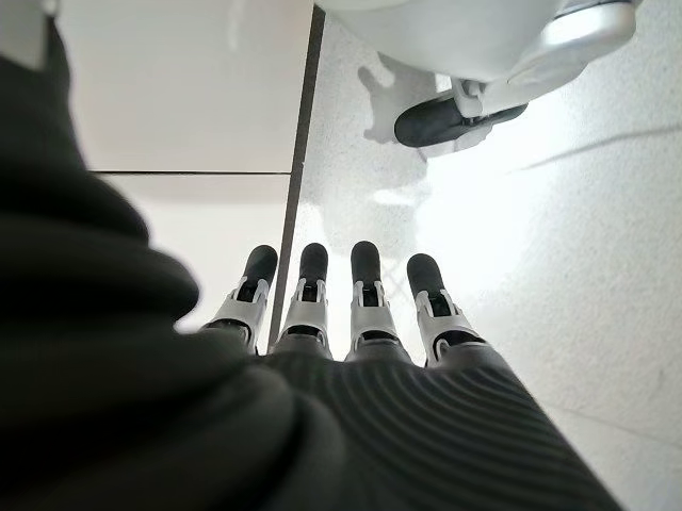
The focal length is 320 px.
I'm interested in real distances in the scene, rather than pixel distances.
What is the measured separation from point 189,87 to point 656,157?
1.957 ft

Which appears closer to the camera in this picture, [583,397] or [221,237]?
[221,237]

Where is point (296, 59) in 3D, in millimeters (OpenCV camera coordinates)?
(-23, -284, 454)

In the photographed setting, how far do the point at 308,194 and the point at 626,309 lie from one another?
0.539 metres

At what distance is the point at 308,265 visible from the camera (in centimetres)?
14.8

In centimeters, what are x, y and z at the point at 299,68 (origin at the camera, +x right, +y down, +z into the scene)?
(-1.9, -27.7, 46.6)

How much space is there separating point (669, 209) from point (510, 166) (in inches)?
8.37

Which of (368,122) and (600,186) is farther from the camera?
(368,122)

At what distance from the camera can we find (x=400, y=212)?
1.860 feet

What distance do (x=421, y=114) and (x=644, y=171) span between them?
12.32 inches

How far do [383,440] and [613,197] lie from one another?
578mm

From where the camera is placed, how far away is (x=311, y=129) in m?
0.590

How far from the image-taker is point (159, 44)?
0.258 m

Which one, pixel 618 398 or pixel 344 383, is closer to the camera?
pixel 344 383

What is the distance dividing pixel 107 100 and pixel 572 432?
78.6 cm

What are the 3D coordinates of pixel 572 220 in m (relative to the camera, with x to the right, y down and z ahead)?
(0.383, -0.054, 0.465)

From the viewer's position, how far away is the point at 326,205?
61.7 cm

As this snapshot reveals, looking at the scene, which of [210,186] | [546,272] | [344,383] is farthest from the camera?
[546,272]

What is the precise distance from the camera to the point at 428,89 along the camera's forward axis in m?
0.530

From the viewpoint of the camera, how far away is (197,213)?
0.348 m

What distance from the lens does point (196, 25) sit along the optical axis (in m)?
0.286

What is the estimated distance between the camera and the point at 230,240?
42.0 cm

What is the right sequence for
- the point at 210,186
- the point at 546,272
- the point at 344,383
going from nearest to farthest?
the point at 344,383
the point at 210,186
the point at 546,272
